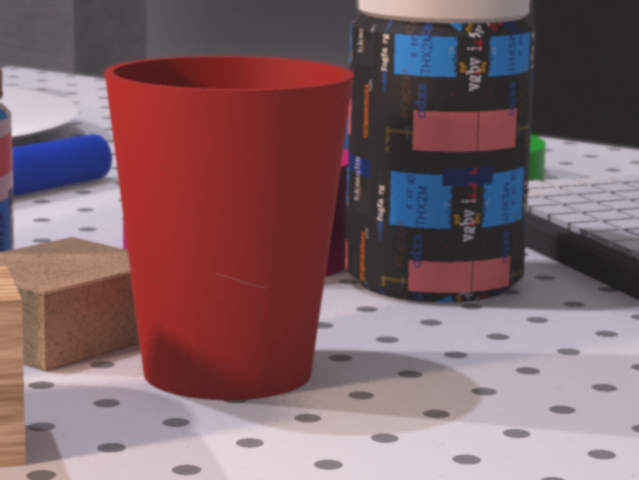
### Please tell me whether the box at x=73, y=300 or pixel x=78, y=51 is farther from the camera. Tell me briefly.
It would be pixel x=78, y=51.

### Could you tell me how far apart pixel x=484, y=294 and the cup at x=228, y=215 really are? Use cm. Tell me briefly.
I get 18.7 cm.

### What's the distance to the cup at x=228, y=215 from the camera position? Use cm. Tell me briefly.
Somewhere near 58.4 cm.

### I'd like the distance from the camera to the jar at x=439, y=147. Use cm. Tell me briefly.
71.6 cm.

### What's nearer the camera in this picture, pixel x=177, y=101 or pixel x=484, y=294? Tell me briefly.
The nearer one is pixel x=177, y=101.

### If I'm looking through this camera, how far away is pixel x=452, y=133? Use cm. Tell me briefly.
Somewhere near 71.4 cm.

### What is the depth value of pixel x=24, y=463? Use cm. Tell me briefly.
I'd say 54.2 cm.

